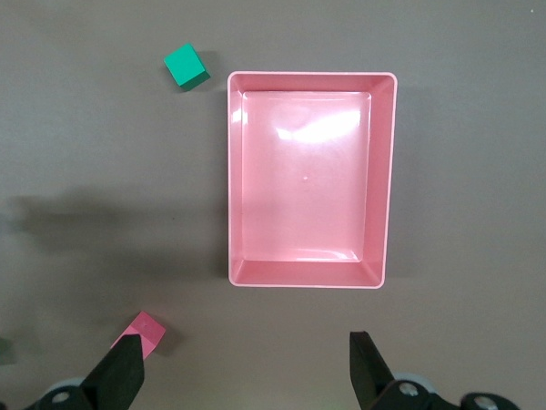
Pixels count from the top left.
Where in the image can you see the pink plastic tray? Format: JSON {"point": [236, 180]}
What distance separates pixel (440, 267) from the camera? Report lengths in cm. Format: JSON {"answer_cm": 63.8}
